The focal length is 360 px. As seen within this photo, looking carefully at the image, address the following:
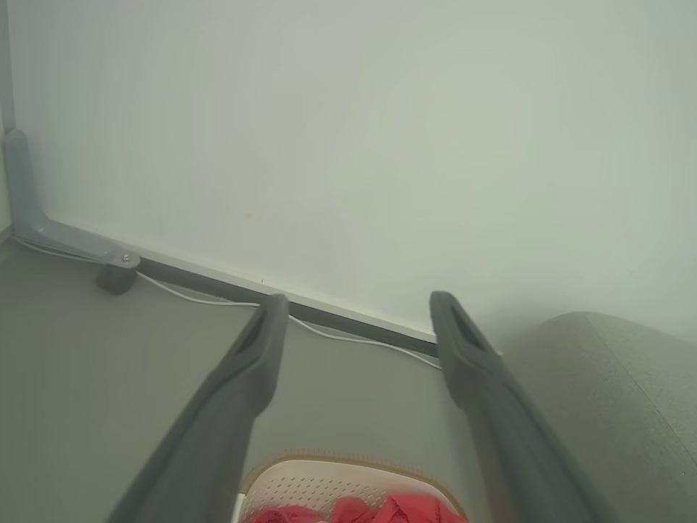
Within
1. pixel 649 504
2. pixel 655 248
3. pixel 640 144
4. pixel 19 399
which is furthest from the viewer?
pixel 655 248

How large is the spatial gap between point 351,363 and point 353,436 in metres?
0.167

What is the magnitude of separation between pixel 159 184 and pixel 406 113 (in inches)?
17.25

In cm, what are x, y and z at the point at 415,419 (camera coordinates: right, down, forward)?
(13.8, 32.1, 69.7)

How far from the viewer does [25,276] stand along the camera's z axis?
2.070 ft

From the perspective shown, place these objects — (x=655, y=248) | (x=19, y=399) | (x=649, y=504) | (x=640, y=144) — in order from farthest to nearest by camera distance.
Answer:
(x=655, y=248)
(x=640, y=144)
(x=19, y=399)
(x=649, y=504)

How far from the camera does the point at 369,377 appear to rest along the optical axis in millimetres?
745

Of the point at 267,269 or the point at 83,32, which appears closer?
the point at 83,32

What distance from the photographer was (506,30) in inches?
19.12

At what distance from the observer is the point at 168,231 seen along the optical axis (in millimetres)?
689

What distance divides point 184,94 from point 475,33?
0.433 meters

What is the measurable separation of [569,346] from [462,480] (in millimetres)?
315

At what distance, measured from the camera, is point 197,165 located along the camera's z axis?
24.13 inches

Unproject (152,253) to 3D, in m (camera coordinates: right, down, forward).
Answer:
(-0.381, -0.016, 0.707)

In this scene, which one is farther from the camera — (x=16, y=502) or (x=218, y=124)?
(x=218, y=124)

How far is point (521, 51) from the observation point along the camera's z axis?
499mm

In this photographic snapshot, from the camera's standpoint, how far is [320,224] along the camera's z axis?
0.672 meters

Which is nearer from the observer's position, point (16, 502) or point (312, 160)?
point (16, 502)

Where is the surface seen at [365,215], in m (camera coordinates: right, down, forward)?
(0.034, -0.085, 0.661)

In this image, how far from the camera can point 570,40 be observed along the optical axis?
487 millimetres

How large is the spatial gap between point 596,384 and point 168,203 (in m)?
0.776

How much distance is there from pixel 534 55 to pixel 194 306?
2.396 feet

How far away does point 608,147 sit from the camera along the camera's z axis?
57.2 cm
